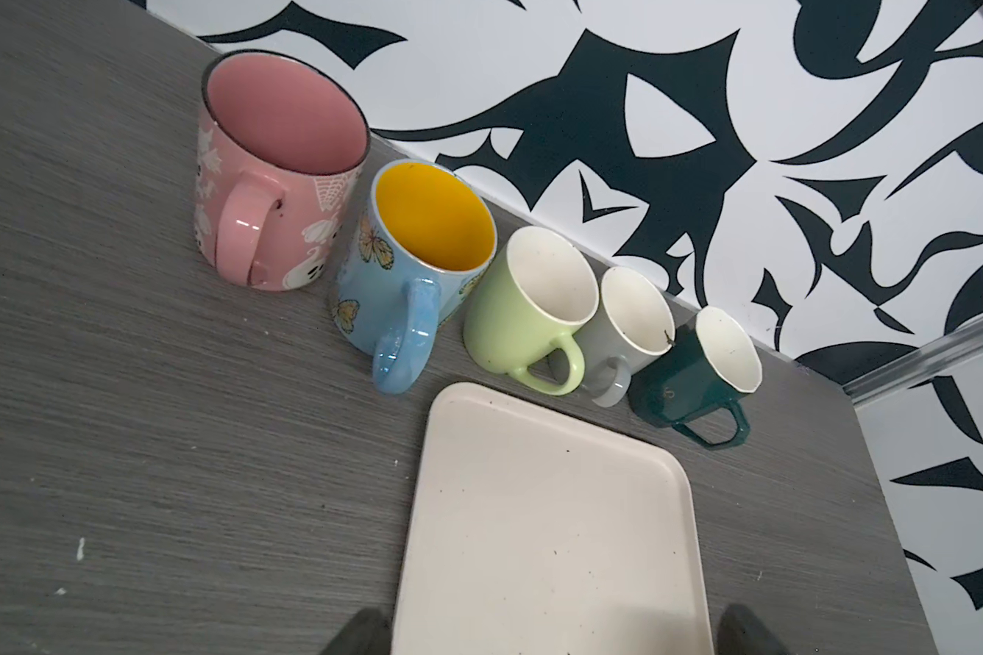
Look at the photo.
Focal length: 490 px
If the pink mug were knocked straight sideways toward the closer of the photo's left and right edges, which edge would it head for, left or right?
left

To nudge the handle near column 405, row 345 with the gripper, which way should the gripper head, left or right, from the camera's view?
left

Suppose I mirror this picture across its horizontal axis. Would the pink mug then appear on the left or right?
left

